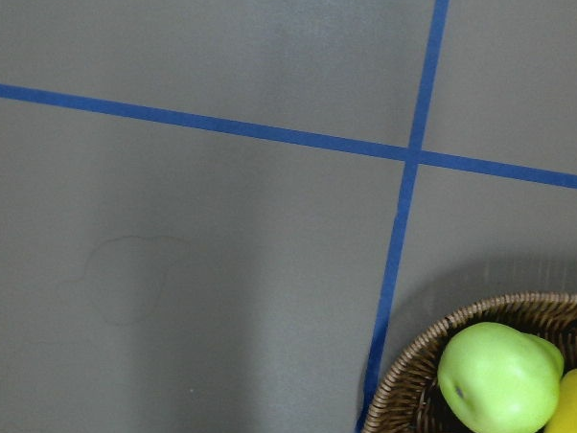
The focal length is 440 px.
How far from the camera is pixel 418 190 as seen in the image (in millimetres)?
334

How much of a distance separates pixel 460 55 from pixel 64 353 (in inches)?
14.77

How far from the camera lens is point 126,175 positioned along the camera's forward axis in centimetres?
33.3

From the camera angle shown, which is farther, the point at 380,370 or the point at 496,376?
the point at 380,370

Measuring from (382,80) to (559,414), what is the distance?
25.2 cm

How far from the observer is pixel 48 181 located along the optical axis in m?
0.333

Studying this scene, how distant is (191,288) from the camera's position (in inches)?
13.24

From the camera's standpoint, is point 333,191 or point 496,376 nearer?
point 496,376

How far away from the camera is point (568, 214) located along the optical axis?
0.335m

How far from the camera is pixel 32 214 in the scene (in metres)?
0.334

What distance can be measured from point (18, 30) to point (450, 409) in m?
0.429

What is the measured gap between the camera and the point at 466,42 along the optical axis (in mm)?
330

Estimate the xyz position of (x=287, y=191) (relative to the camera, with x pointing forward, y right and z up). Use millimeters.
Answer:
(334, -1, 19)

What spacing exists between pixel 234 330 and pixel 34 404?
16.6 cm

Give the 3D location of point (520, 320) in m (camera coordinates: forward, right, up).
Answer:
(0.314, 0.165, -0.074)

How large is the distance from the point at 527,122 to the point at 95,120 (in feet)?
1.062

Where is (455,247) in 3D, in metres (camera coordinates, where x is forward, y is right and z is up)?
(0.335, 0.126, -0.024)

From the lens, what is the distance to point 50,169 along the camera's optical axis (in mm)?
333

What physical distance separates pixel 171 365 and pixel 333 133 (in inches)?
8.50

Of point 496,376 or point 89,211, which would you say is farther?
point 89,211

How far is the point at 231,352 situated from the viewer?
13.31 inches
